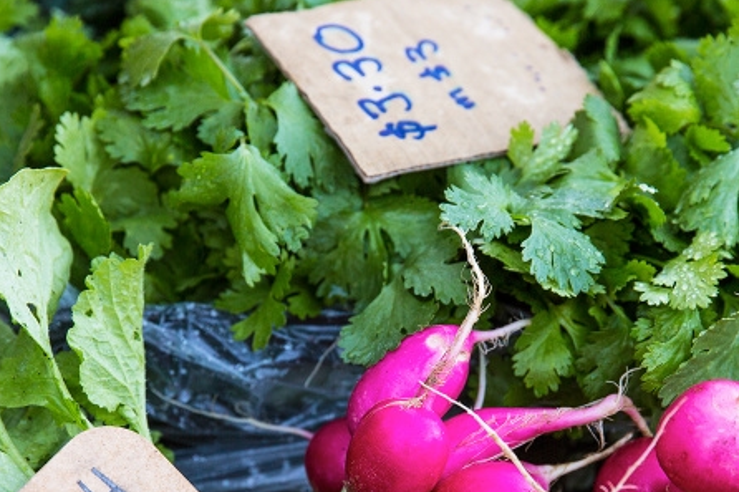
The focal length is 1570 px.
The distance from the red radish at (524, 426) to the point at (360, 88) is 14.9 centimetres.
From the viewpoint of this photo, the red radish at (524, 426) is 53.0 centimetres away.
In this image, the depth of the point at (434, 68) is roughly 60.6 centimetres.
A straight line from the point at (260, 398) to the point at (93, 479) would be 14.9 centimetres long.
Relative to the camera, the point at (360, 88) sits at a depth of 58.7 centimetres.
